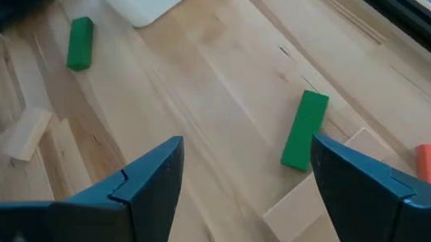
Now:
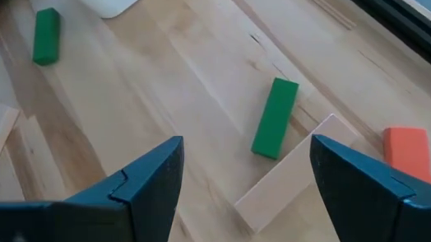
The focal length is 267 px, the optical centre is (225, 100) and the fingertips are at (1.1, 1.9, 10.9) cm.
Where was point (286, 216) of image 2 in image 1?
[315, 230]
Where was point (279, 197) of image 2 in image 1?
[309, 210]
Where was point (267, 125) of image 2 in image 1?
[297, 137]
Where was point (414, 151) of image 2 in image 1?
out of view
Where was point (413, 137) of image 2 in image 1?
out of view
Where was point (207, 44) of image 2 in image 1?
[235, 54]
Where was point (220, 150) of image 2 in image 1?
[247, 160]
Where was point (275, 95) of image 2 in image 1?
[305, 108]
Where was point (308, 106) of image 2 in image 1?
[339, 120]
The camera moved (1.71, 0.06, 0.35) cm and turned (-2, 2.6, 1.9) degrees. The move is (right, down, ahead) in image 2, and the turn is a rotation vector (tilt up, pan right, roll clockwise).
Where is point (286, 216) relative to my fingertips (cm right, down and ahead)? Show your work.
Same point in image 1: (315, 230)
Lens distortion: small, but the point shifts too little to triangulate reliably
Depth ~ 23.3 cm
Right of the camera = (x - centre x) * depth / focal length = (286 - 225) * 23.3 / 267 = 5.3 cm
Down from the camera = (y - centre y) * depth / focal length = (216 - 100) * 23.3 / 267 = 10.1 cm
Offset = (right, down, depth) - fingertips = (5.3, 10.1, 23.3) - (1.1, 1.9, 10.9) = (4.2, 8.2, 12.4) cm
Between the fingers? no
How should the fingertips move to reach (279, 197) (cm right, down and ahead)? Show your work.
Same point in image 1: (309, 210)
Lens distortion: small
With the camera's turn undone = (309, 210) rotated by (2, -2.6, -1.9) degrees = (298, 195)
Shift in x = 298 - 279 = 19 px
Pixels from centre = 298 - 225 = 73 px
Depth = (focal length * move right - pixels from centre * move ahead) / shift = (267 * 1.71 - 73 * 0.35) / 19 = (456.57 - 25.55) / 19 = 431.02 / 19 = 22.7 cm
Right of the camera = (x - centre x) * depth / focal length = (279 - 225) * 22.7 / 267 = 4.6 cm
Down from the camera = (y - centre y) * depth / focal length = (197 - 100) * 22.7 / 267 = 8.2 cm
Offset = (right, down, depth) - fingertips = (4.6, 8.2, 22.7) - (1.1, 1.9, 10.9) = (3.5, 6.3, 11.8) cm
Between the fingers? no
